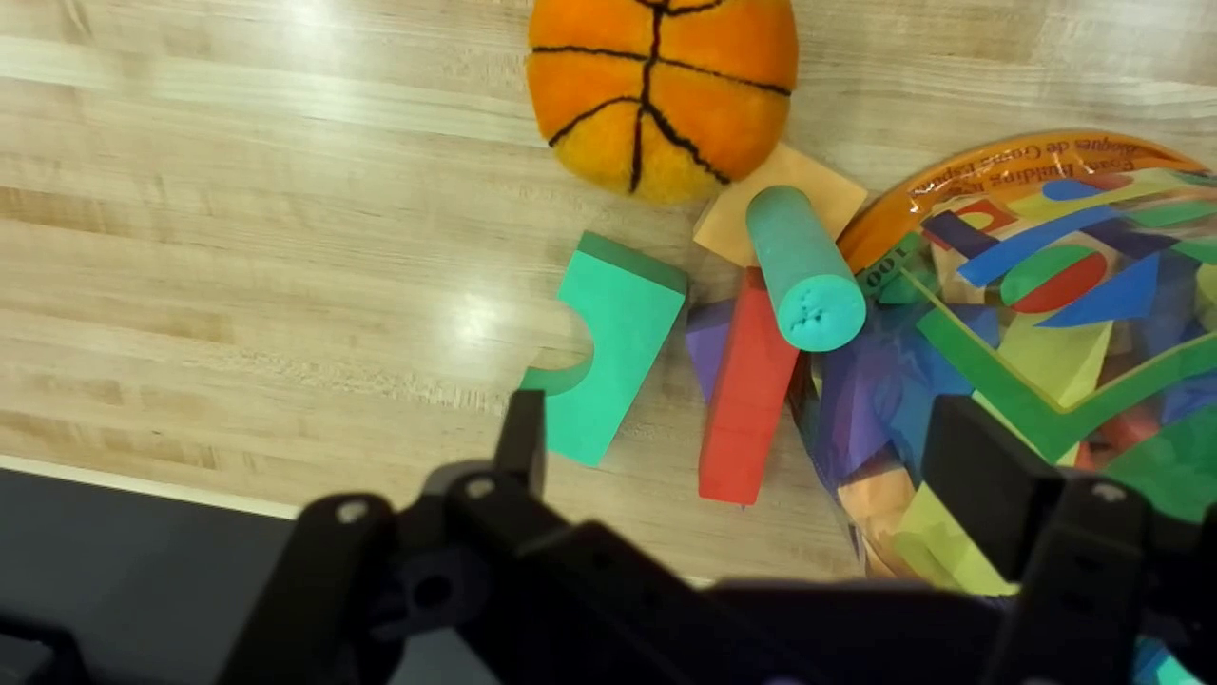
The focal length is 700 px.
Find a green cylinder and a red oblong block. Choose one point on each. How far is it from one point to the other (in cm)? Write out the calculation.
Green cylinder: pixel (803, 266), depth ≈ 31.0 cm
Red oblong block: pixel (745, 419), depth ≈ 42.0 cm
Difference in the image plane ≈ 8.0 cm
Depth difference = 42.0 - 31.0 = 11.0 cm
Straight-line distance = √(difference in the image plane² + depth difference²) = √(8.0² + 11.0²) = 13.6 cm
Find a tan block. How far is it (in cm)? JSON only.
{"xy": [737, 224], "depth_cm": 42.3}
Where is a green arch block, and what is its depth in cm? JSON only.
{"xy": [613, 352], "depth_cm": 45.8}
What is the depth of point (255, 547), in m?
2.043
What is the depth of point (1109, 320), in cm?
26.4
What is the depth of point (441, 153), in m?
0.449
